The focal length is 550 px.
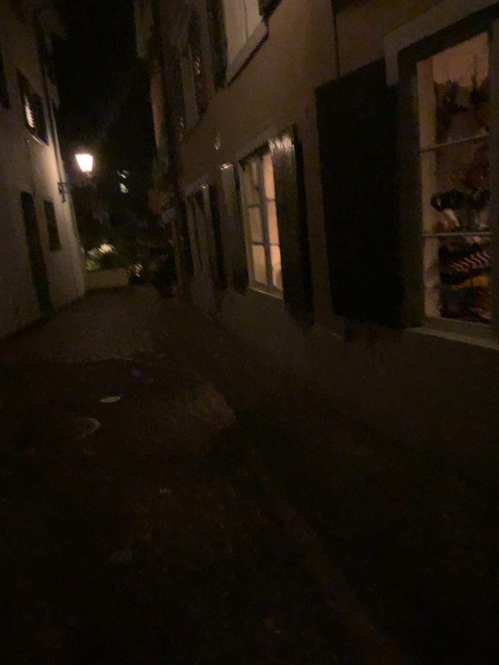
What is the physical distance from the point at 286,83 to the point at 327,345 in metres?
2.11

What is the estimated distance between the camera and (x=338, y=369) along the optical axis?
4223 millimetres

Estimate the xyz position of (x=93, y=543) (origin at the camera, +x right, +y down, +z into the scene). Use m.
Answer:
(-0.81, 1.14, 2.90)

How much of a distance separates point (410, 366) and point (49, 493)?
2.40 meters

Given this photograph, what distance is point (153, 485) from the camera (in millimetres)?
3465

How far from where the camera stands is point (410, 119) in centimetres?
312

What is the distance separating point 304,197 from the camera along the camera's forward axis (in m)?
4.35

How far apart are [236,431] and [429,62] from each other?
2.79 metres

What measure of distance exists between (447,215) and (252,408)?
2.34 metres

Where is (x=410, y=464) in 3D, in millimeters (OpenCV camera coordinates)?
(952, 821, 3254)

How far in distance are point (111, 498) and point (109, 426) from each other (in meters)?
1.40

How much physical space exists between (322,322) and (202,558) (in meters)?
2.16

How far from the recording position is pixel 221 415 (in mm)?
4629

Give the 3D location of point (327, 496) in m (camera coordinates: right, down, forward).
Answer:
(0.44, 0.94, 3.06)

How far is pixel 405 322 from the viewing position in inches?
131

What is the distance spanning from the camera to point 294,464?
3.51 m

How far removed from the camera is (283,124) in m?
4.53

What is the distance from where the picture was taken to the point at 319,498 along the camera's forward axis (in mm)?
3041
